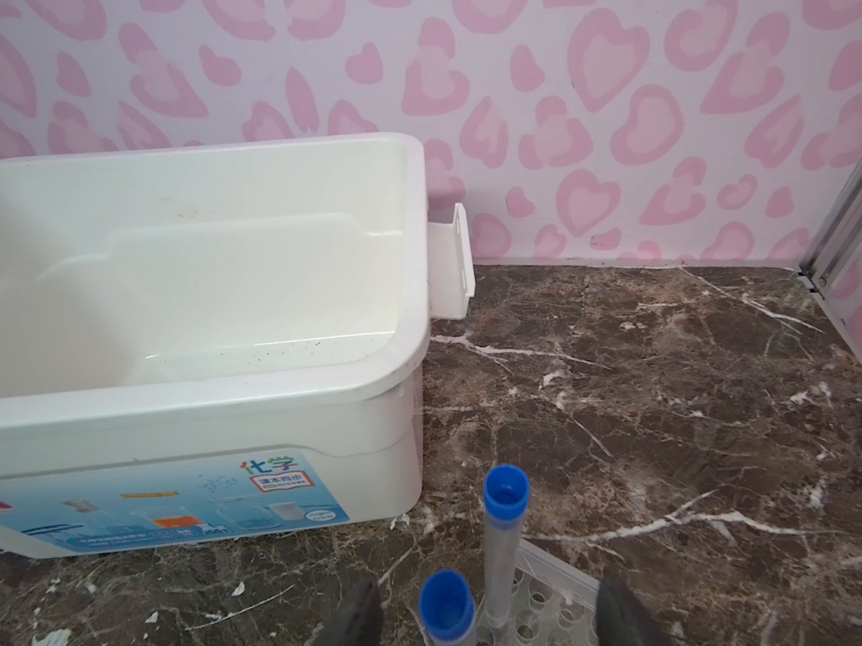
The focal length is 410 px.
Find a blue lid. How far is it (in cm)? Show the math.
Location: (446, 598)
Edge pixels: (420, 614), (472, 597)
Span in pixels = √((472 - 420)² + (614 - 597)²) = 55 px
Real span ≈ 1.5 cm
Distance from the camera = focal length · real span / span in pixels = 410 · 1.5 / 55 = 11.2 cm
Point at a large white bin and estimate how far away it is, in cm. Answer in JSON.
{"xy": [165, 316], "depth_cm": 37.3}
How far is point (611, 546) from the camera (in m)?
0.28
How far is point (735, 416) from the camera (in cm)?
35.1
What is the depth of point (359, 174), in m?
0.32
